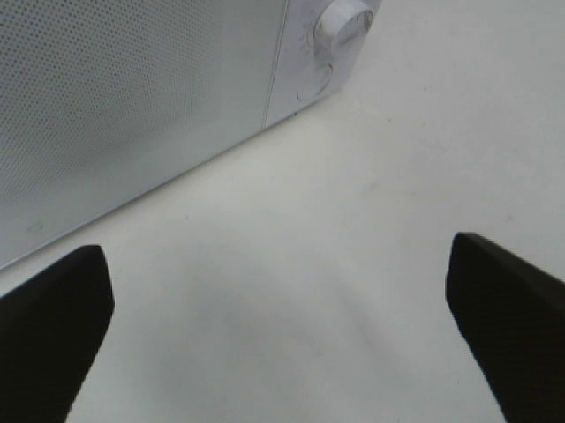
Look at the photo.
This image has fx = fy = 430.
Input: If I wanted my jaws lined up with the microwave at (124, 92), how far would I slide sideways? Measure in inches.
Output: 2.9in to the left
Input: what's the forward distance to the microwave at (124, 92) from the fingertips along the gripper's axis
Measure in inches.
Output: around 4.4in
